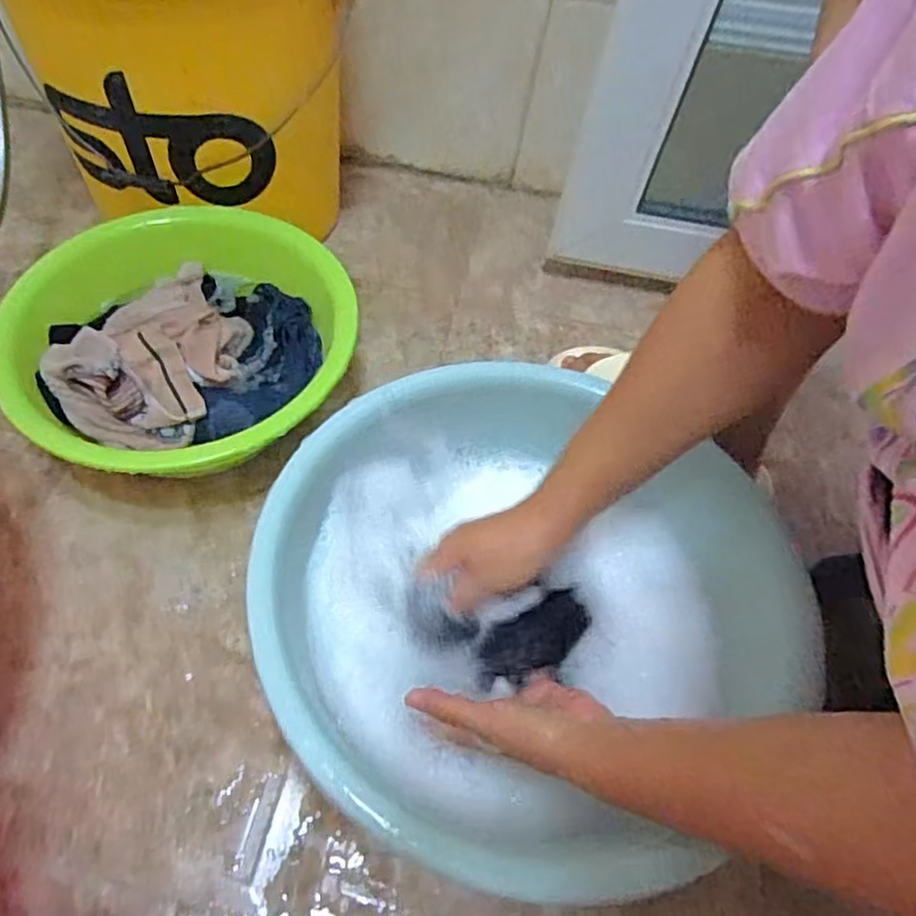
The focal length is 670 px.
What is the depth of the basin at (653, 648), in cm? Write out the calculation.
Edges: (247, 633), (821, 633)
Actual span ≈ 44.6 cm
Span in pixels = 821 - 247 = 574 px
Depth = focal length · actual span / span in pixels = 670 · 44.6 / 574 = 52.1 cm
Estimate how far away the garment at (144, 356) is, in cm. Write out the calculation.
Edges: (63, 414), (249, 323)
Actual span ≈ 20.9 cm
Span in pixels = √((249 - 63)² + (414 - 323)²) = 207 px
Depth = focal length · actual span / span in pixels = 670 · 20.9 / 207 = 67.6 cm
